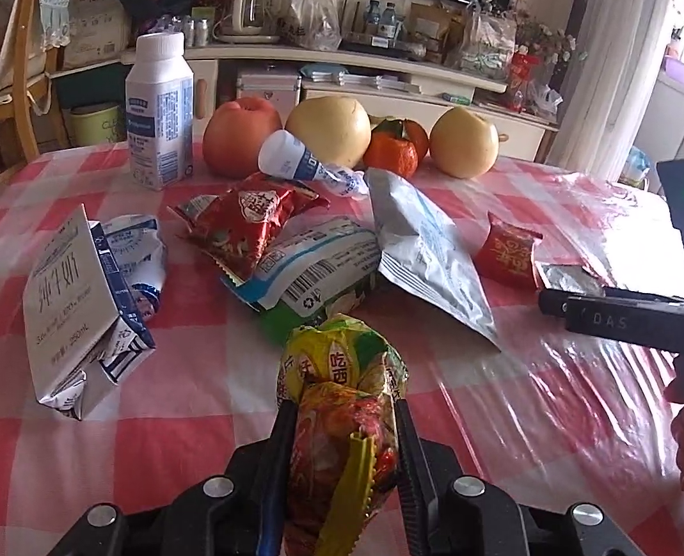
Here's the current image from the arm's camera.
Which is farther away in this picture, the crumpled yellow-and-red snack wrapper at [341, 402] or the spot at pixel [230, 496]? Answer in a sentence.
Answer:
When the crumpled yellow-and-red snack wrapper at [341, 402] and the spot at pixel [230, 496] are compared by camera distance, the farther is the crumpled yellow-and-red snack wrapper at [341, 402].
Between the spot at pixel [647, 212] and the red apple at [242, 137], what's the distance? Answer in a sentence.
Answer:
The actual distance between the spot at pixel [647, 212] and the red apple at [242, 137] is close to 25.7 inches.
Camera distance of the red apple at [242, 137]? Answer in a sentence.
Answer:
The red apple at [242, 137] appears at a camera distance of 12.5 inches.
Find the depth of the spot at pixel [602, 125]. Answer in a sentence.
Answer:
In camera coordinates, the spot at pixel [602, 125] has a depth of 56.4 inches.
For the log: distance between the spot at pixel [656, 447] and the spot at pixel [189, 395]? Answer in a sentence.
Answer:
The spot at pixel [189, 395] lies at a distance from the spot at pixel [656, 447] of about 11.1 inches.
